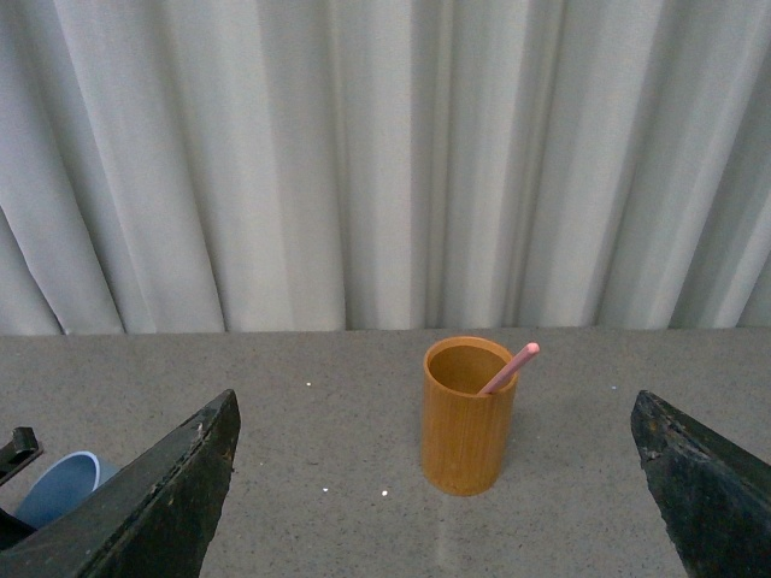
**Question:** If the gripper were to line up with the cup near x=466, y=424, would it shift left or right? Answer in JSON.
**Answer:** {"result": "right"}

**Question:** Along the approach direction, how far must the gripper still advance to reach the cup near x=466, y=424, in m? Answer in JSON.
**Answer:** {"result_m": 0.215}

